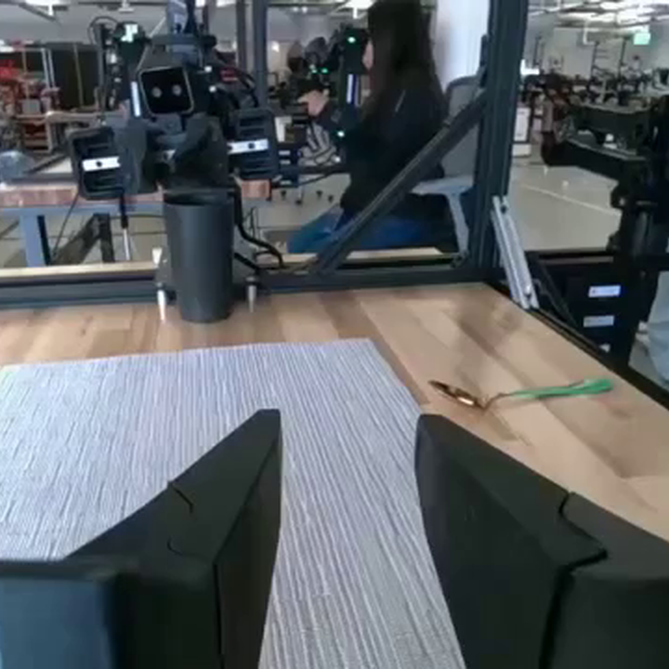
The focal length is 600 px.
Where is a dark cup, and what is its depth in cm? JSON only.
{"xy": [199, 210], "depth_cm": 64.8}
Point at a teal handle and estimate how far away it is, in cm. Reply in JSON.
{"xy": [591, 387], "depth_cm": 53.2}
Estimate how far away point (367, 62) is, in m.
1.99
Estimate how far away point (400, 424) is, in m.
0.48
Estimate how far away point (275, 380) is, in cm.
55.5
